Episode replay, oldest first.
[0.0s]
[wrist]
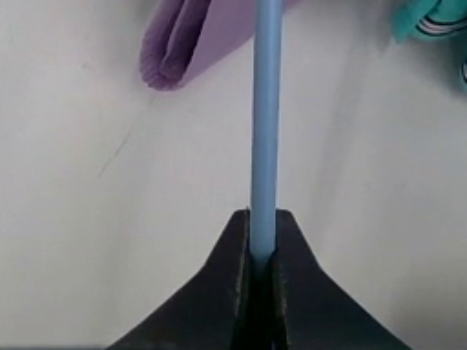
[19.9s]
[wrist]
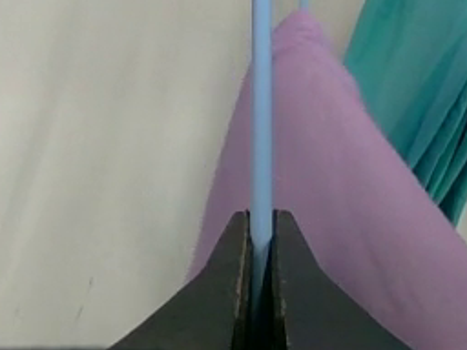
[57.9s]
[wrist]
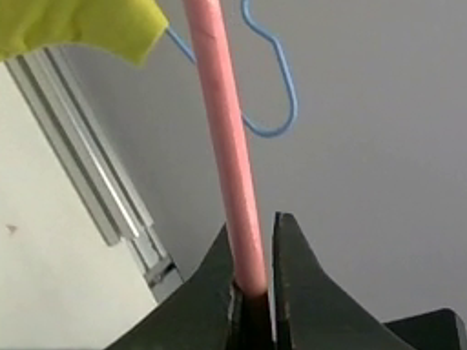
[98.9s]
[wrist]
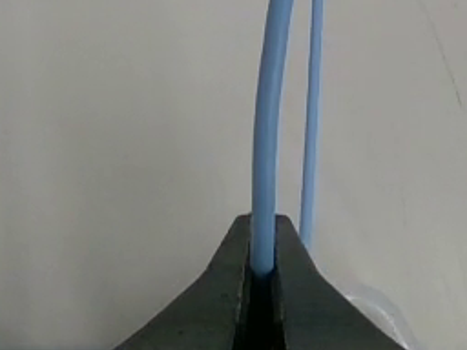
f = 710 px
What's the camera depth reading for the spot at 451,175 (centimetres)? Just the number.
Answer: 55.3
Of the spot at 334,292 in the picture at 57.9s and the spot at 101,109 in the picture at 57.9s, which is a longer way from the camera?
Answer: spot at 101,109 in the picture at 57.9s
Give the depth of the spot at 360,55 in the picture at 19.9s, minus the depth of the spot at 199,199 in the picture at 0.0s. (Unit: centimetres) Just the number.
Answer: 10.1
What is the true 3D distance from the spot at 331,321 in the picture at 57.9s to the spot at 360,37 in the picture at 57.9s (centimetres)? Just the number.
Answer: 62.1
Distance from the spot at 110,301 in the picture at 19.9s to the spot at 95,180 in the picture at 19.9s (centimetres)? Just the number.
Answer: 10.9
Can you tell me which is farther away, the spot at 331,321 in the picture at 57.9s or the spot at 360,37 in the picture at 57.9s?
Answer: spot at 360,37 in the picture at 57.9s
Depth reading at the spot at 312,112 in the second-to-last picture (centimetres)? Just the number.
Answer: 73.2
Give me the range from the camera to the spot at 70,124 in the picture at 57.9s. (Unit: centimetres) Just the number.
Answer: 74.9
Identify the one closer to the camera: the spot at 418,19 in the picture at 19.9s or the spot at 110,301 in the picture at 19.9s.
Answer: spot at 418,19 in the picture at 19.9s
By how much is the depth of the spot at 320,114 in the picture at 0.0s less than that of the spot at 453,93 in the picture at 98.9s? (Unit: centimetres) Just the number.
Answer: 11.0
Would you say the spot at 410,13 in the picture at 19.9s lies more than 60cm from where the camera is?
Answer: no
